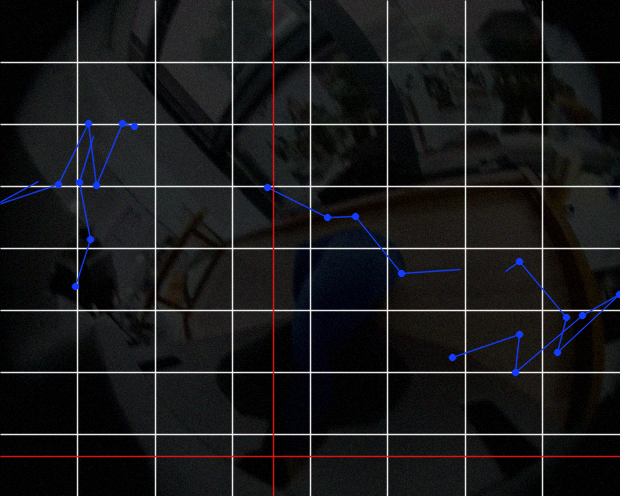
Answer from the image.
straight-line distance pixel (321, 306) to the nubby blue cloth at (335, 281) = 14 mm
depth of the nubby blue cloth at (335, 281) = 69 mm
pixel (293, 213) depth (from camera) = 961 mm
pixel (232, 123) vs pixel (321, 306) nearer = Pixel (321, 306)
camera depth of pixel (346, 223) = 166 mm
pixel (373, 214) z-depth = 148 mm
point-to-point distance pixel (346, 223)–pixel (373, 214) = 32 mm
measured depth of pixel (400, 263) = 78 mm
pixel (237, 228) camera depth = 882 mm
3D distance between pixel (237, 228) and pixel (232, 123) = 603 mm
